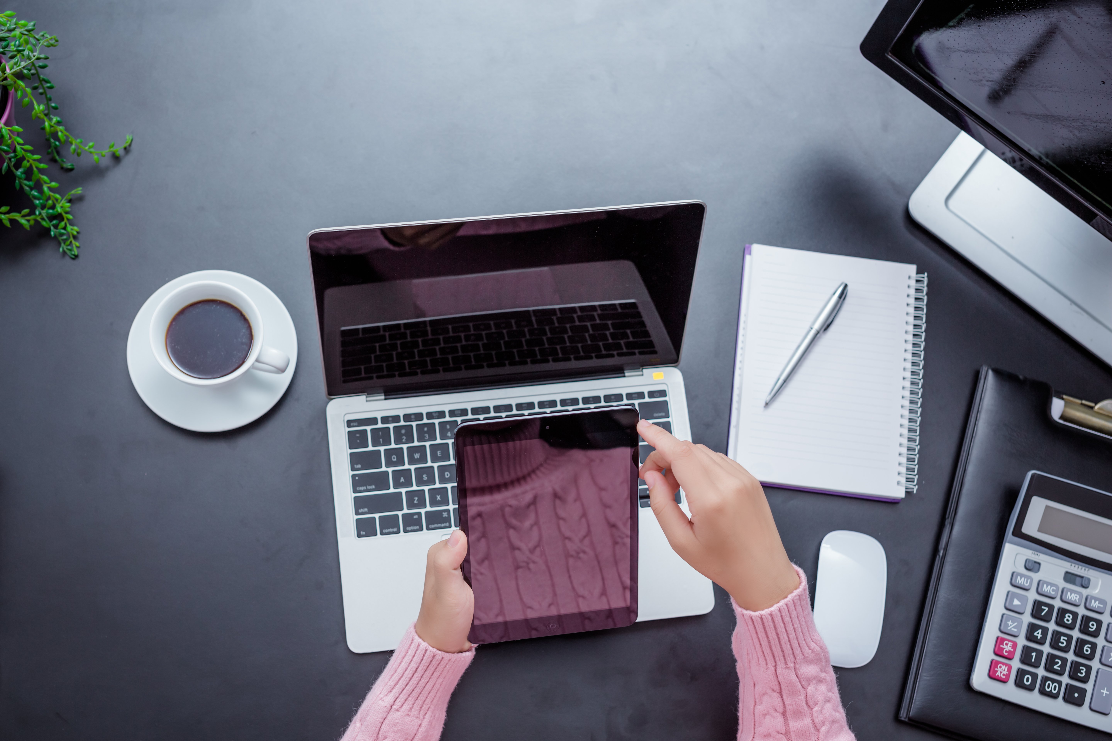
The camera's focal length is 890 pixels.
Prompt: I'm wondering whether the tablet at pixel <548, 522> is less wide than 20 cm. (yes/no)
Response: yes

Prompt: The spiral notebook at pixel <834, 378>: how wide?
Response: 16.0 cm

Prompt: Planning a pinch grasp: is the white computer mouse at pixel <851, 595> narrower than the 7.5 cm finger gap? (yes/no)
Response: yes

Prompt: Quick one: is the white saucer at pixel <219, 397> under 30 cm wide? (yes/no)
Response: yes

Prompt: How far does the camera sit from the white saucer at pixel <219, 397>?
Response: 72.4 cm

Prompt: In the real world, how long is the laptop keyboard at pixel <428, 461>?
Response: 26.6 cm

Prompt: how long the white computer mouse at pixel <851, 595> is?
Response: 11.2 cm

